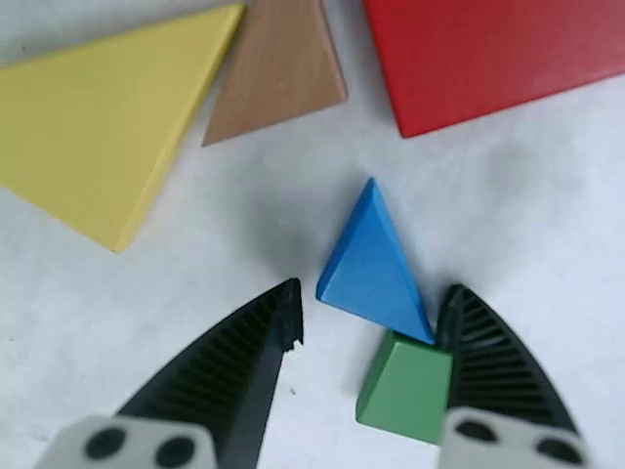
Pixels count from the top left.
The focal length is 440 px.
The estimated depth of the yellow triangle at 106,117 from the camera is 11 centimetres.
Going straight from the spot at 594,180 to the spot at 551,319 covers 4 centimetres.
The camera is separated from the red triangle at 488,59 by 9 centimetres.
The spot at 594,180 is at a depth of 11 centimetres.
Out of the small blue triangle at 376,264 and the plain wooden triangle at 278,73, the one further from the camera is the small blue triangle.
The image puts the spot at 150,422 at a depth of 8 centimetres.
